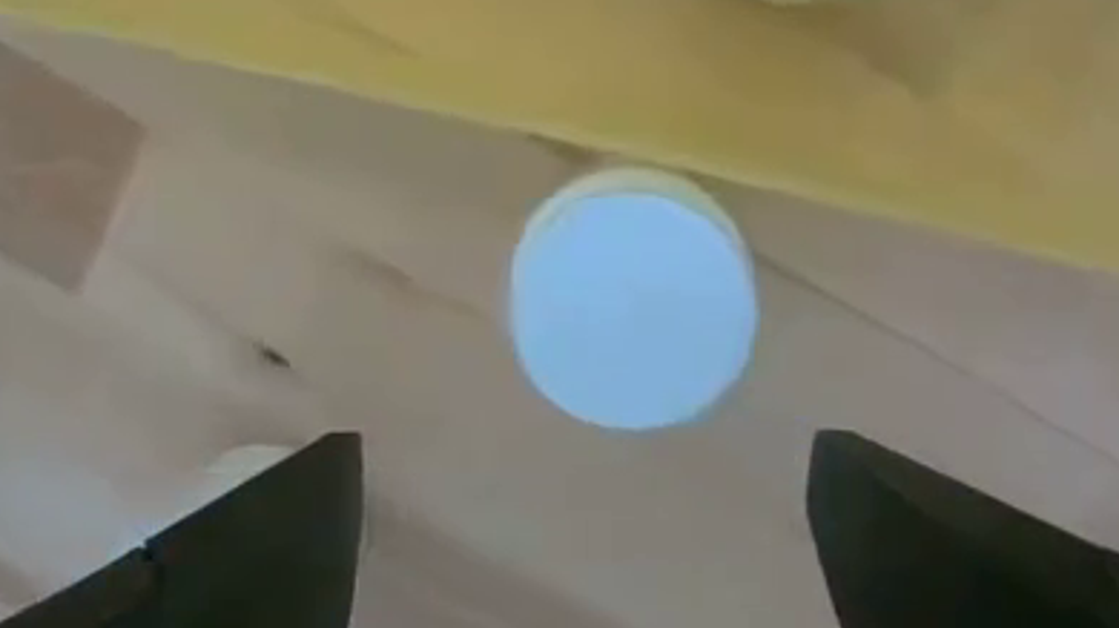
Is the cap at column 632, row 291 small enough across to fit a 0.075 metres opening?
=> yes
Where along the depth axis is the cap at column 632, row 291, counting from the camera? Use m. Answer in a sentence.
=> The cap at column 632, row 291 lies at roughly 0.134 metres from the camera.
